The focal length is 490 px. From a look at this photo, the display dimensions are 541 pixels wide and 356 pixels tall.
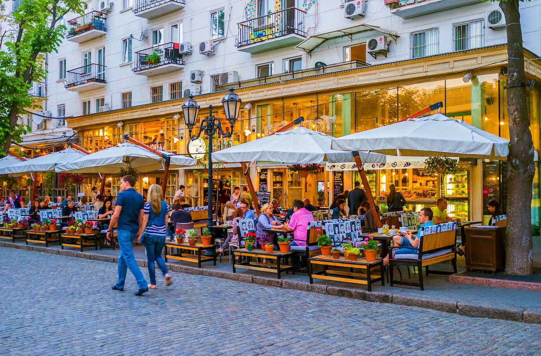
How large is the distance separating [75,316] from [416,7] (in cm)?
1494

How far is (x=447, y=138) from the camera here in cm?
911

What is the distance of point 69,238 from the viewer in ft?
51.9

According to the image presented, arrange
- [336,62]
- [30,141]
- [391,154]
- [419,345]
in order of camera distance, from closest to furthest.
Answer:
[419,345], [391,154], [336,62], [30,141]

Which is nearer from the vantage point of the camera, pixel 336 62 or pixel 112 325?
pixel 112 325

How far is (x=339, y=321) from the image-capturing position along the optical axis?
6.85 meters

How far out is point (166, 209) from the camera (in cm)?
898

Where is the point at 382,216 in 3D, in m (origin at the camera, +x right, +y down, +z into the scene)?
(3.13, 1.08, 13.77)

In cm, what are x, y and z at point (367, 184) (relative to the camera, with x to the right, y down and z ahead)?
(219, 15, 1112)

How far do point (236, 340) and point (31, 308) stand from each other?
3.53 m

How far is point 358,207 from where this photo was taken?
1526 centimetres

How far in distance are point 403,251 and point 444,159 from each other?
15.3 ft

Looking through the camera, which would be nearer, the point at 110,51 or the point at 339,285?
the point at 339,285

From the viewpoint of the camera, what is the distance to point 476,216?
618 inches

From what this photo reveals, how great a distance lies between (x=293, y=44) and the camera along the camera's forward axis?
21125 millimetres

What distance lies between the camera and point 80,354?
5.34 m

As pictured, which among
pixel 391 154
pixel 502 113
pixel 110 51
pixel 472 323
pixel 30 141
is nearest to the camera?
pixel 472 323

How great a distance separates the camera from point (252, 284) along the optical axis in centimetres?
983

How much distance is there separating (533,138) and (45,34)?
21.3 m

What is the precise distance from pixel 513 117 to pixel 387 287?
4053 mm

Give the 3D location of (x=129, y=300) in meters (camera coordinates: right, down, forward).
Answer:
(-2.28, 1.99, 8.02)

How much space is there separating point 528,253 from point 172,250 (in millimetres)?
8357

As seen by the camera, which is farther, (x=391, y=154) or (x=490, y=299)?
(x=391, y=154)
